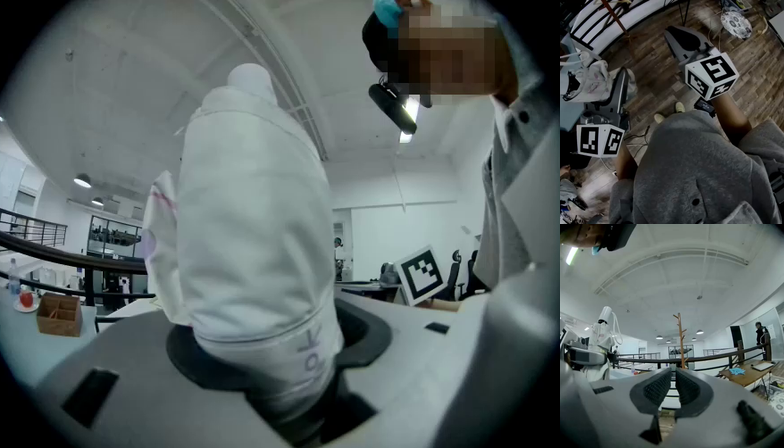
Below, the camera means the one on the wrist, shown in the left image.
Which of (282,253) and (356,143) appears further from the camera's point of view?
(356,143)

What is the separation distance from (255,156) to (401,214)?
10.434ft

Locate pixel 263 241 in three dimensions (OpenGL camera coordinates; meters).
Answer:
(-0.007, -0.008, -0.058)

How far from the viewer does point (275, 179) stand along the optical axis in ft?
0.204

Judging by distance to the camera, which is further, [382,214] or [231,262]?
[382,214]

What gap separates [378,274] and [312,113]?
123.02 inches

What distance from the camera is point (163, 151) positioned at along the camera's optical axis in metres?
2.666

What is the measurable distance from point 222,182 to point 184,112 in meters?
3.447

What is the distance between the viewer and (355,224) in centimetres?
253.7

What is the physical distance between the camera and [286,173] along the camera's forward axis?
0.065m

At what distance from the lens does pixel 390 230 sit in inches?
85.95

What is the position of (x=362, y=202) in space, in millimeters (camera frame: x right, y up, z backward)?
(1716, 436, -2521)

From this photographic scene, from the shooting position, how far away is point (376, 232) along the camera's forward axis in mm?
2310

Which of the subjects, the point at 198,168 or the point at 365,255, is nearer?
the point at 198,168

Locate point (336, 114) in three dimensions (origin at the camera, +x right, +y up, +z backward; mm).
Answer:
(984, 1913, -1877)

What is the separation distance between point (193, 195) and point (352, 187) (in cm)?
318.1

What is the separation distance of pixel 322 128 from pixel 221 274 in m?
2.954

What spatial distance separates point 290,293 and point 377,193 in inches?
124.64

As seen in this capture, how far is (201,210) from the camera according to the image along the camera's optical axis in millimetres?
58

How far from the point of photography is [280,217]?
0.062m

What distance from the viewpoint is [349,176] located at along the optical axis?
2767 millimetres
